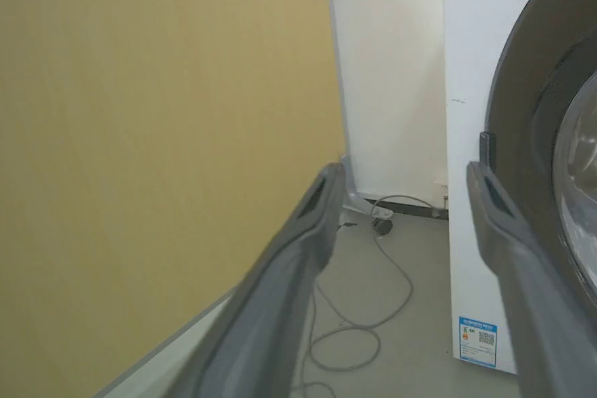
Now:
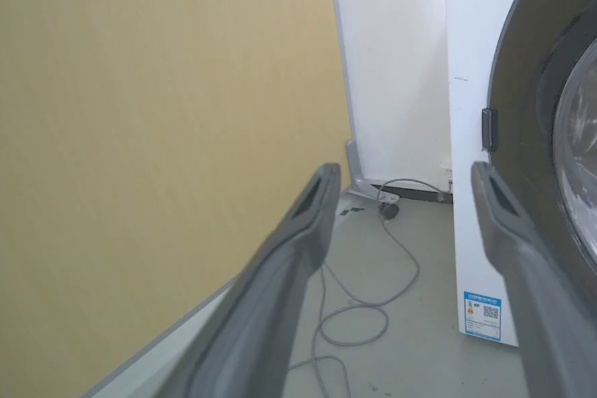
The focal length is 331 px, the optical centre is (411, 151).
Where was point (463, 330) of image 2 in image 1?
[458, 355]
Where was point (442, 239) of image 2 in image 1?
[436, 257]
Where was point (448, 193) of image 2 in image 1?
[444, 209]
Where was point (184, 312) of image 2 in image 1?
[168, 334]
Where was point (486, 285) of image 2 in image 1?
[482, 309]
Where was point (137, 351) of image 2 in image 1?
[117, 375]
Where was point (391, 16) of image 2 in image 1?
[388, 31]
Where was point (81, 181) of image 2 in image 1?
[64, 199]
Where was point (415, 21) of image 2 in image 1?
[411, 36]
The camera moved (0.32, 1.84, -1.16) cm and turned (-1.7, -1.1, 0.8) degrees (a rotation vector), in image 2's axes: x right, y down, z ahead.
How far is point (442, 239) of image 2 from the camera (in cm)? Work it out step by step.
Same point in image 1: (436, 257)
Lens distortion: small
Without the rotation = (436, 257) rotated by (1.7, 1.1, -0.8) degrees = (444, 246)
Disparity in y = 246 − 239 = 7 px, too small to triangulate
Depth by eye ≈ 102.1 cm
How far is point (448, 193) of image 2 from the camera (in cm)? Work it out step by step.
Same point in image 1: (444, 209)
Lens distortion: small
Without the rotation = (444, 209) rotated by (1.7, 1.1, -0.8) degrees = (451, 199)
Disparity in y = 199 − 193 = 6 px, too small to triangulate
Depth by eye ≈ 120.6 cm
